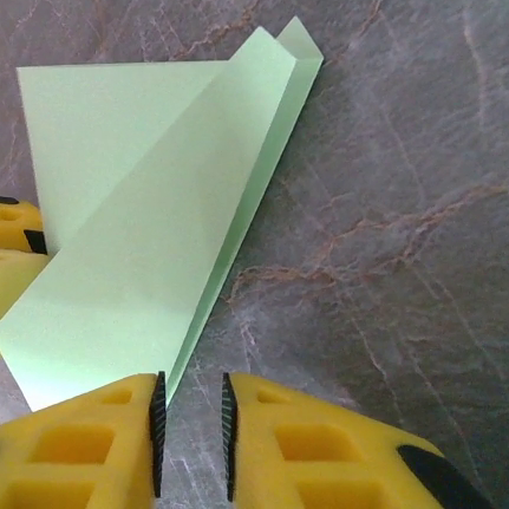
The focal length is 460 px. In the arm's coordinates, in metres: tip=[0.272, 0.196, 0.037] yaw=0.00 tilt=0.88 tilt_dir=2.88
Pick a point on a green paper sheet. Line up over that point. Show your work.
Green paper sheet: at (156, 157)
Going straight down, the gripper lands at: (266, 357)
Error right in the picture: about -0.023 m
Error up in the picture: about 0.045 m
Picture right, in the arm's axes = (cos(yaw), sin(yaw)) = (cos(0.00), sin(0.00)) = (1.000, 0.000)
Picture up, in the arm's axes = (-sin(yaw), cos(yaw)) = (0.000, 1.000)
Move = error right * picture right + error up * picture up = -0.023 * (1.000, 0.000) + 0.045 * (0.000, 1.000) = (-0.023, 0.045) m
New position = tip + move = (0.272, 0.196) + (-0.023, 0.045) = (0.249, 0.241) m
Distance to move = sqrt((-0.023)^2 + 0.045^2) = 0.051 m
Lined up before the move (within 0.02 m)? 0.051 >= 0.02, so no
